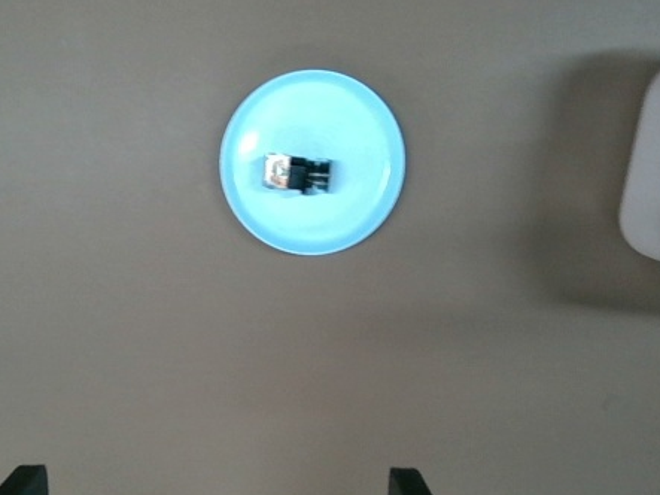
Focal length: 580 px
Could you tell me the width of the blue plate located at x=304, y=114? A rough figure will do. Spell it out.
nineteen centimetres
